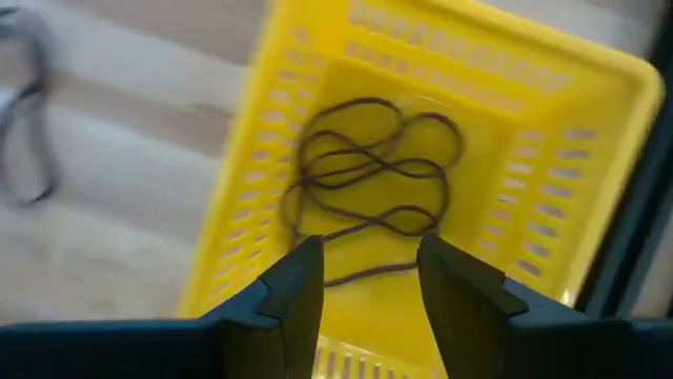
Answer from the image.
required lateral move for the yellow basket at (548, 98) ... right
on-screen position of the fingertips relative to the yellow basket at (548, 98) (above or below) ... below
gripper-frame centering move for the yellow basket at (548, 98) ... 6.4 centimetres to the right / 4.3 centimetres up
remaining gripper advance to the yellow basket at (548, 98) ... 3.2 centimetres
